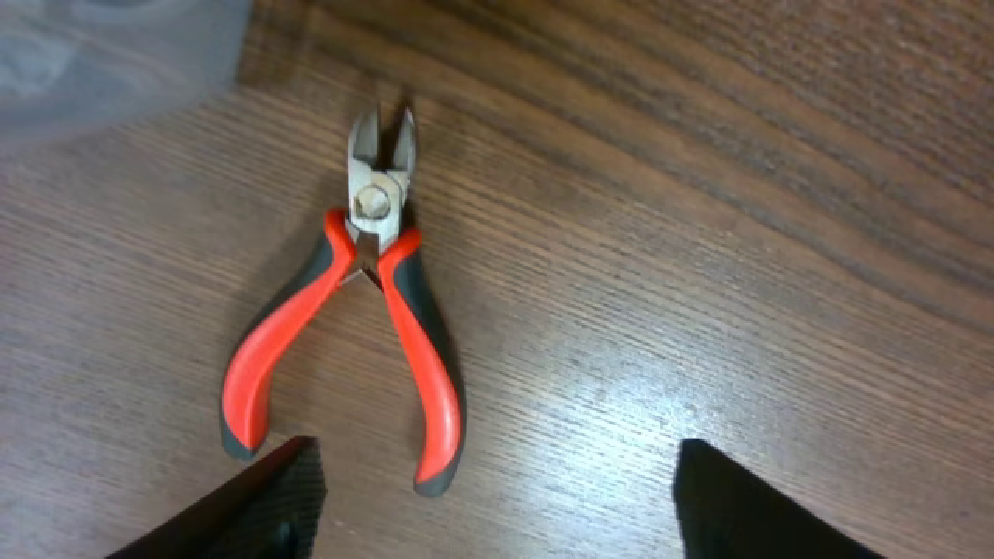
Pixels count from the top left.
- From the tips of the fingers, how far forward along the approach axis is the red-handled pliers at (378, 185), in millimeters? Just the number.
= 43
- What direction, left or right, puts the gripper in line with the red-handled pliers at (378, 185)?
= left
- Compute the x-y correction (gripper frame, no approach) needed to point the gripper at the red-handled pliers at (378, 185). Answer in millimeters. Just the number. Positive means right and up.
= [-26, 42]
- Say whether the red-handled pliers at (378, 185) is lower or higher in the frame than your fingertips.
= higher
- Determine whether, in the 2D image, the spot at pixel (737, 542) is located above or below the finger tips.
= below
